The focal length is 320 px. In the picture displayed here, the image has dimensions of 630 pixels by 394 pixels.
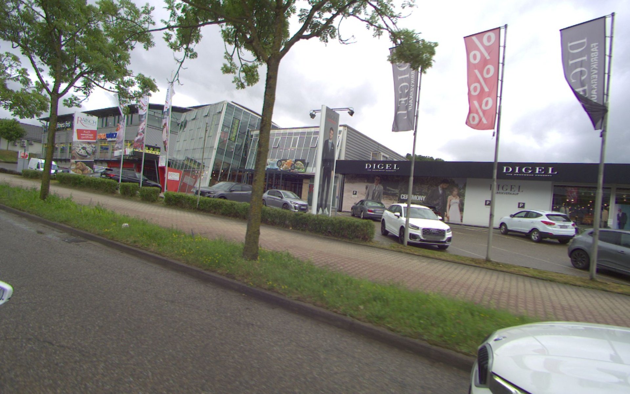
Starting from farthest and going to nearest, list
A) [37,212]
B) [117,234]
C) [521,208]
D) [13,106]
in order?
[521,208], [13,106], [37,212], [117,234]

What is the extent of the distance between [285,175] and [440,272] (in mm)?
27574

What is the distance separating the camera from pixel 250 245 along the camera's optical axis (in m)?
6.36

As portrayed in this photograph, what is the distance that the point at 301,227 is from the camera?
511 inches

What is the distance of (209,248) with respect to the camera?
674 cm

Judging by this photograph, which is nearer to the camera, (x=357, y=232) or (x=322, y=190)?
(x=357, y=232)

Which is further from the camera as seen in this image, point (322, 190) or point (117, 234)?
point (322, 190)

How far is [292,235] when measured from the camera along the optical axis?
38.8ft

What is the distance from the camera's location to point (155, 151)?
4143cm

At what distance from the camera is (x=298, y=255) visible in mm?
8300

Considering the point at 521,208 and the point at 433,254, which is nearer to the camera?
the point at 433,254

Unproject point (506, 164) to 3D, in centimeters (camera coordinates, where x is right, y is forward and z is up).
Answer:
(1219, 2082, 252)

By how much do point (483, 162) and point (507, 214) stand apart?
3826 mm

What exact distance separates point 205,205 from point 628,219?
80.0 feet

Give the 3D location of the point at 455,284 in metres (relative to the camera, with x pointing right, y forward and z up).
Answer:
(3.02, 7.02, -1.64)

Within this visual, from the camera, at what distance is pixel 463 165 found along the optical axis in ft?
72.8

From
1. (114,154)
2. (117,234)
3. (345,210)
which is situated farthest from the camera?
(114,154)

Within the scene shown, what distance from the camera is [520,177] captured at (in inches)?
803

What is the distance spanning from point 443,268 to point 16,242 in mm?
9782

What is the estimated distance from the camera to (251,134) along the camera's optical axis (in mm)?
37919

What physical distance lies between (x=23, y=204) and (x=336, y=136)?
39.0ft

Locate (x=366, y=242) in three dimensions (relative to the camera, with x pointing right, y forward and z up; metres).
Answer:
(1.76, 11.39, -1.23)

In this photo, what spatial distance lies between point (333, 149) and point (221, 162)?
2729 cm
